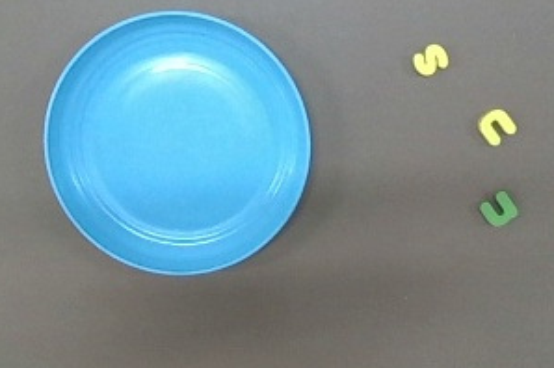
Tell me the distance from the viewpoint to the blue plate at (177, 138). 55.2 cm from the camera.
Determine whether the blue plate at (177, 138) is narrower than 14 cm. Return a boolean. False
